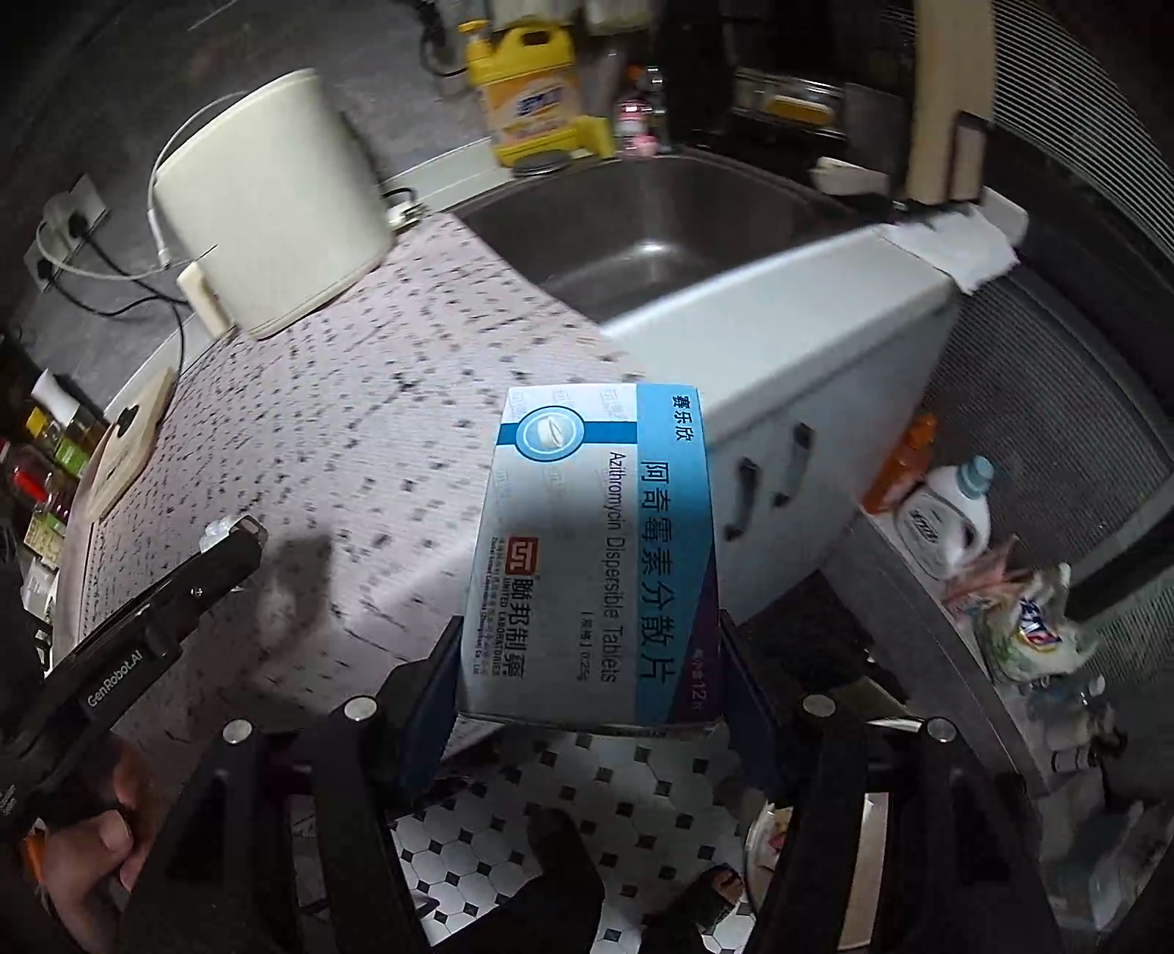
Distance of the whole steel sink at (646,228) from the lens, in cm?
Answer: Roughly 53 cm.
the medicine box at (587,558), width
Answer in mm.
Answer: My estimate is 62 mm.
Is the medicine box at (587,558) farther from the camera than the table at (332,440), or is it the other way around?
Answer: The table, I'd say.
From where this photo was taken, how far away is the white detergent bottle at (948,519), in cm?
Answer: About 56 cm from the camera.
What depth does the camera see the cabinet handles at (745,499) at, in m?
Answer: I'd estimate 0.37 m.
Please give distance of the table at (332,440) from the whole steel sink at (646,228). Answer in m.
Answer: Best guess: 0.50 m.
